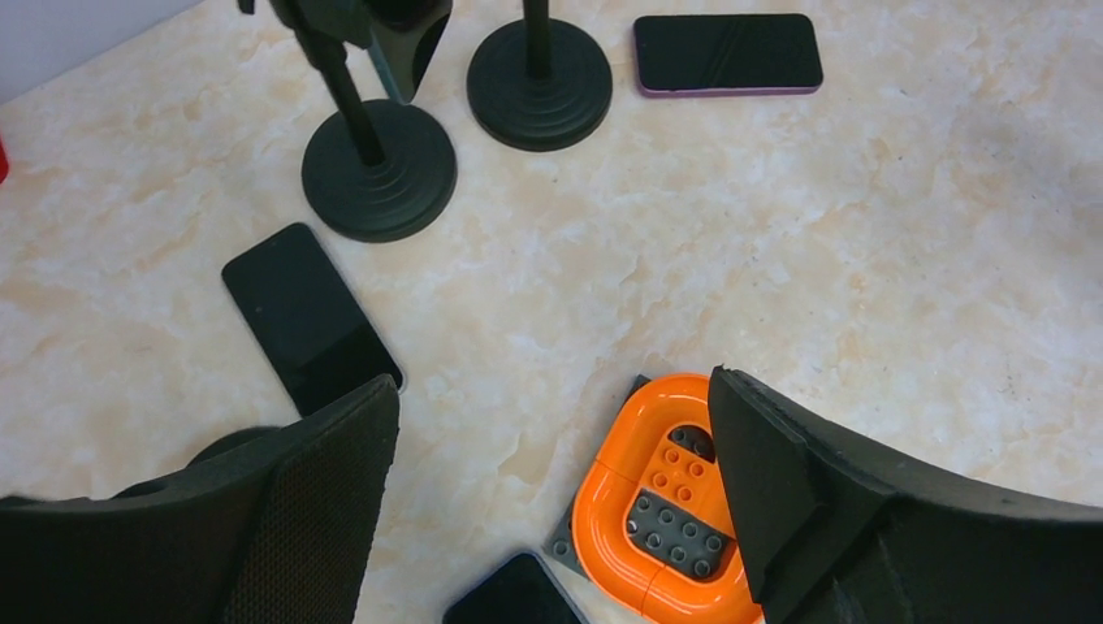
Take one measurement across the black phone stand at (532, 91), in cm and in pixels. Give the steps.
Physical size ≈ 11.2 cm
Endpoints: (490, 134), (589, 35)
Size in pixels = √((589 - 490)² + (134 - 35)²) = 140 px
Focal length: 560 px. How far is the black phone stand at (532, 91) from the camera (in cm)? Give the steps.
Depth = focal length · physical size / size in pixels = 560 · 11.2 / 140 = 44.8 cm
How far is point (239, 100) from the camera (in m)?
0.436
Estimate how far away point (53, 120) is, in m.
0.431
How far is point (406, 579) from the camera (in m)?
0.345
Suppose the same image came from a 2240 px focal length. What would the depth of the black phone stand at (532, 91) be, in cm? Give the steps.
Depth = focal length · physical size / size in pixels = 2240 · 11.2 / 140 = 179.2 cm
